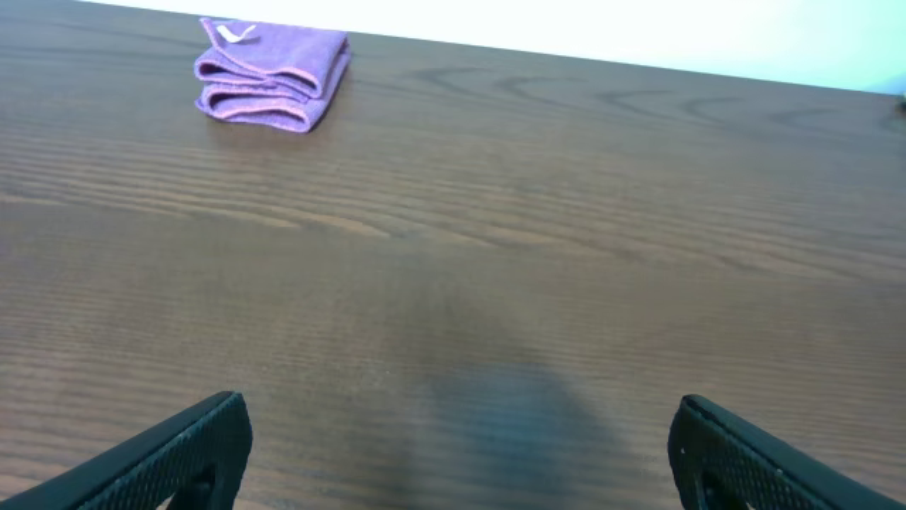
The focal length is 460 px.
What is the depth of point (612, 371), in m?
0.26
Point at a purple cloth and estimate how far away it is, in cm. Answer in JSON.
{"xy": [272, 75], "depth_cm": 37.9}
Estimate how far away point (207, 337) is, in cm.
25.0
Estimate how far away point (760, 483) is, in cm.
6.8
